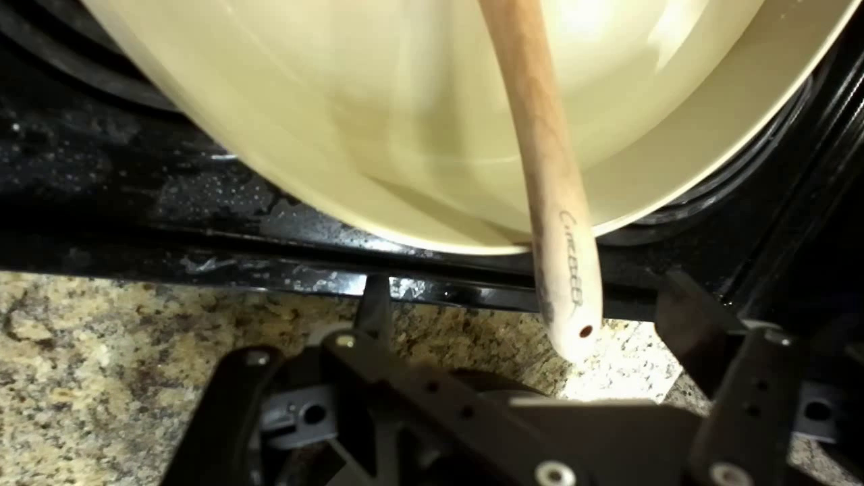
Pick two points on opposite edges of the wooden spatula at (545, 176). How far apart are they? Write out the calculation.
Actual size ≈ 1.7 cm
Opposite edges: (525, 181), (578, 170)
Size in the image = sqrt((578 - 525)^2 + (181 - 170)^2) = 54 px
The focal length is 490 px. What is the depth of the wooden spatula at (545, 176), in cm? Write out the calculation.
Distance from the camera = focal length * actual size / size in the image = 490 * 1.7 / 54 = 15.4 cm
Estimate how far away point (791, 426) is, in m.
0.082
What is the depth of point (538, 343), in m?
0.409
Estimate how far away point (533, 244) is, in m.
0.168
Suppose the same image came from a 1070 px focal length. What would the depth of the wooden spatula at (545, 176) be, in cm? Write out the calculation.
Distance from the camera = focal length * actual size / size in the image = 1070 * 1.7 / 54 = 33.7 cm
